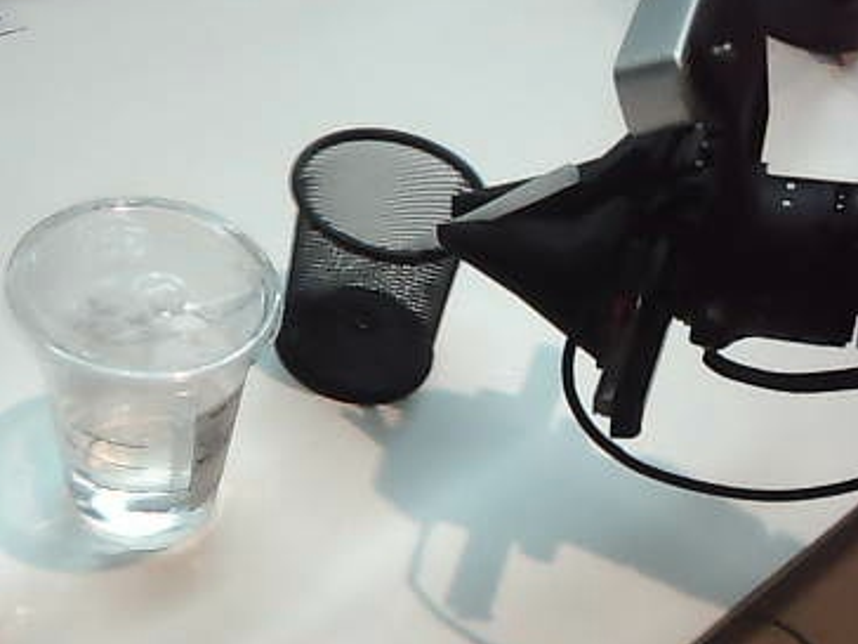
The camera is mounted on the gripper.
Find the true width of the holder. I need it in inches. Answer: Around 2.9 inches
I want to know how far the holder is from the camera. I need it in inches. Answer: Around 18.4 inches
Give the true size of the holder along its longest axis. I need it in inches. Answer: Around 5.1 inches
